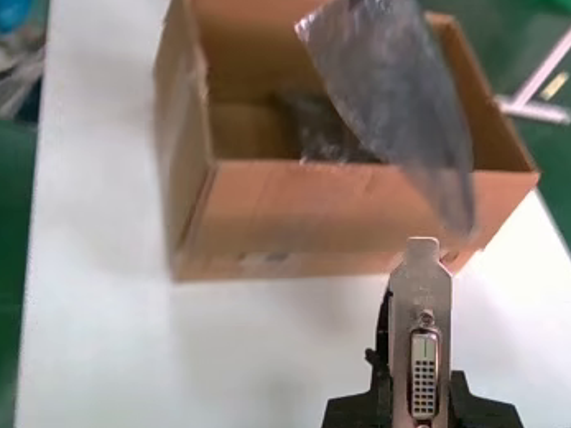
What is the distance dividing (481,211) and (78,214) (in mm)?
372

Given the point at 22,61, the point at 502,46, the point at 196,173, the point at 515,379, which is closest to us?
the point at 196,173

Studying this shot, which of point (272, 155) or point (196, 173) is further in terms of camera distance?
point (272, 155)

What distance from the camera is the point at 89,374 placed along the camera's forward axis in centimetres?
53.5

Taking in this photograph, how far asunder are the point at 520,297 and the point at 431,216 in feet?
0.635

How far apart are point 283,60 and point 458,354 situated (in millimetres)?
366

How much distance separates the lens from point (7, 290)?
137.1 cm

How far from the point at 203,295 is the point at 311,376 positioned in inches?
4.72

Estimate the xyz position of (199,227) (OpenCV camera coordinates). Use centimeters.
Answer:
(-6.7, 1.0, 54.0)

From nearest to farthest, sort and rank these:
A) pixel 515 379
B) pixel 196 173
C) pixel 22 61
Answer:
pixel 196 173
pixel 515 379
pixel 22 61

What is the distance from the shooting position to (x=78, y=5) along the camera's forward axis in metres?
0.800

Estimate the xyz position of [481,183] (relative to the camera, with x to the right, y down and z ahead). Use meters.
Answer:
(0.177, -0.027, 0.568)

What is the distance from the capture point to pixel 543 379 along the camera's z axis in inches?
25.42

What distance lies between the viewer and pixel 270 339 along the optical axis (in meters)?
0.592

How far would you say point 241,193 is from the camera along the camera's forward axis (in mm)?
513

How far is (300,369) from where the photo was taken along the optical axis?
22.94 inches

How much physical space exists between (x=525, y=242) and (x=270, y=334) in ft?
1.169

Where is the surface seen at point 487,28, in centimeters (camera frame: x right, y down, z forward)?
(86.2, -79.1, 262.0)

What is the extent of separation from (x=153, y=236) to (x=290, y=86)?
0.246m

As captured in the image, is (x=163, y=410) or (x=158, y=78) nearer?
(x=163, y=410)

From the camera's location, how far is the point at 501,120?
63.0 cm

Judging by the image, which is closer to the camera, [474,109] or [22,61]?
[474,109]

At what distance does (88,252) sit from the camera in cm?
59.8
